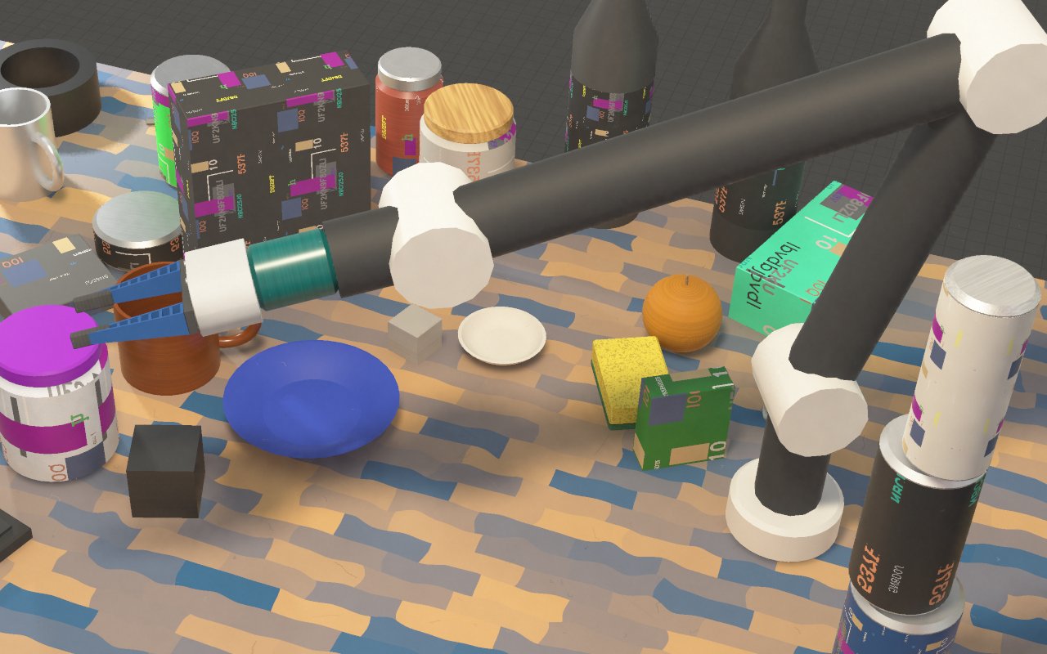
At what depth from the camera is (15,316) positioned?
1.35 metres

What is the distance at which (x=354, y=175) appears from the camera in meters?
1.51

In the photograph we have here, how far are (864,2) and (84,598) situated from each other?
2863 millimetres

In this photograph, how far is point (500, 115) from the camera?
5.195ft

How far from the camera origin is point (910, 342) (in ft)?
5.13

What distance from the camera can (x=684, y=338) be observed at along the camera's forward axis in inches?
59.09

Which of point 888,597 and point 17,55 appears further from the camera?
point 17,55

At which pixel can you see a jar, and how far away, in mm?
[54, 396], 1318 mm

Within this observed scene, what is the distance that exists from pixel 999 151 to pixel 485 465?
7.304ft

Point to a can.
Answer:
(138, 230)

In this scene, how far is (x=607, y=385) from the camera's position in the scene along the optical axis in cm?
145.9

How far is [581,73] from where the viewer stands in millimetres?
1575

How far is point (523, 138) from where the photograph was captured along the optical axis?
10.963ft

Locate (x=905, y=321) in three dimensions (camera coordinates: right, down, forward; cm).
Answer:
(34.0, -0.5, 158.4)

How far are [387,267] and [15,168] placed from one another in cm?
62.5

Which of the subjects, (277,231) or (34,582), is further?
(277,231)

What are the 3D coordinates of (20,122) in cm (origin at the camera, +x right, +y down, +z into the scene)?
(-47.3, -19.3, 167.2)

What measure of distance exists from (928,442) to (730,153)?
0.742ft
